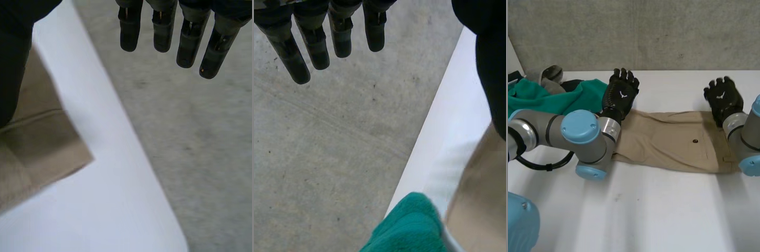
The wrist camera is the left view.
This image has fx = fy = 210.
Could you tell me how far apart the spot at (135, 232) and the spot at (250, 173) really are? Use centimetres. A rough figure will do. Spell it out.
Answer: thirty-four centimetres
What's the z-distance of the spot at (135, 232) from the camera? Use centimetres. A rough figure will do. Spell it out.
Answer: thirty centimetres
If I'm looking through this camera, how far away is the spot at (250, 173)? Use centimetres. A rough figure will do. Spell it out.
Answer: forty-nine centimetres
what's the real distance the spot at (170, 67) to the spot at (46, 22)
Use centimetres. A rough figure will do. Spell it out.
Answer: thirty centimetres
